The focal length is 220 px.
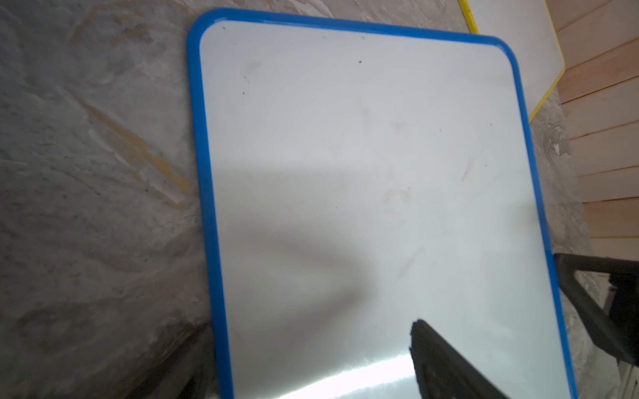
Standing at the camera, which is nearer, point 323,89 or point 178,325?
point 178,325

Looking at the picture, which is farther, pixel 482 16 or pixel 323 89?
pixel 482 16

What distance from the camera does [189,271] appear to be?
95mm

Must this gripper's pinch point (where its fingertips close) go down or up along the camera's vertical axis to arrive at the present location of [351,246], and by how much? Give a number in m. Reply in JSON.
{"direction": "up", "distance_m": 0.027}

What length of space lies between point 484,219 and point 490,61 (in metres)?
0.164

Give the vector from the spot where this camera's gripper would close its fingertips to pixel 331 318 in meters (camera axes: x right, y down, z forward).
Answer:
(0.010, 0.009, 0.028)

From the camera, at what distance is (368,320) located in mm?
132

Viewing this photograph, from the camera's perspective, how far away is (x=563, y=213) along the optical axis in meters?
0.311

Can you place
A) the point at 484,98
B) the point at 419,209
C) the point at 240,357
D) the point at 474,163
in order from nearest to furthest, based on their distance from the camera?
1. the point at 240,357
2. the point at 419,209
3. the point at 474,163
4. the point at 484,98

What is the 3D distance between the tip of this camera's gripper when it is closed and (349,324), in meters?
0.040

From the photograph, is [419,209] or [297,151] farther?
[419,209]

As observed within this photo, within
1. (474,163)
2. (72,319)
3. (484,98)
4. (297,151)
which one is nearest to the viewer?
(72,319)

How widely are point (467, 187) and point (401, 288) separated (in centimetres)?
8.6

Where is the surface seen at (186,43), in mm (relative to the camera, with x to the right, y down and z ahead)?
(-59, -70, 103)

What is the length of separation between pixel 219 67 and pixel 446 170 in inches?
5.98

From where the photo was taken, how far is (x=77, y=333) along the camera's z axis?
0.253ft

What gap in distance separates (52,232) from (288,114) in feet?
0.340

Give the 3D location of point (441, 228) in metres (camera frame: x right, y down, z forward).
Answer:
(0.085, 0.016, 0.149)

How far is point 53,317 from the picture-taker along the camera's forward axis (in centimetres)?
7.5

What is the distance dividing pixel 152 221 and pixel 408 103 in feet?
0.531

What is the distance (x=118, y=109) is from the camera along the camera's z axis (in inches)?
3.55

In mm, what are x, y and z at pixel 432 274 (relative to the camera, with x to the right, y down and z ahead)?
(76, 43, 143)

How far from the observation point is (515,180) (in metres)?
0.193

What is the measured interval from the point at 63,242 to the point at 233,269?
0.193 feet

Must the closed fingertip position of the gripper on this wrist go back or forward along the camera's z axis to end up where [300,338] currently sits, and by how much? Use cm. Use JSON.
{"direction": "forward", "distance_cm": 1.9}

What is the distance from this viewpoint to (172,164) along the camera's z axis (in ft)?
0.315

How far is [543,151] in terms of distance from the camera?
0.297 meters
